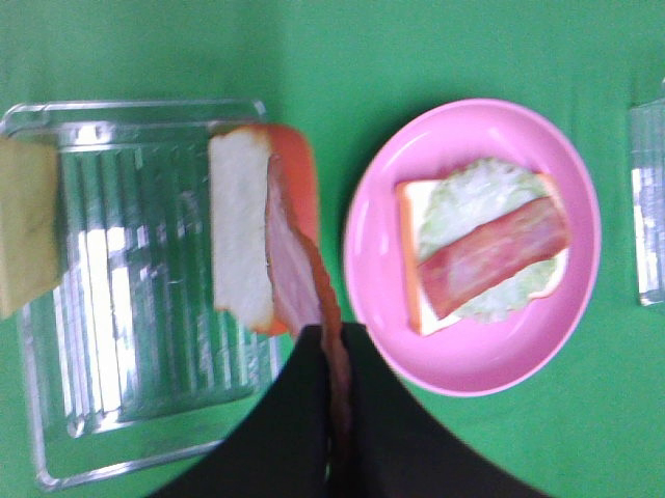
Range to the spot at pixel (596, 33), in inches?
16.8 in.
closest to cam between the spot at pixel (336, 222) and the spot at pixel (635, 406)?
The spot at pixel (336, 222).
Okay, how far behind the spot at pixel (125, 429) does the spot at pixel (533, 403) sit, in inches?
3.8 in.
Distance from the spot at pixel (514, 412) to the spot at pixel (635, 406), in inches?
5.1 in.
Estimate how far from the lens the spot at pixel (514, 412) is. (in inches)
16.6 in.
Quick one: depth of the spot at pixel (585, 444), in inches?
17.5 in.
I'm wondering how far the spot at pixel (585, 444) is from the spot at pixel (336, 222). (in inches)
11.7 in.
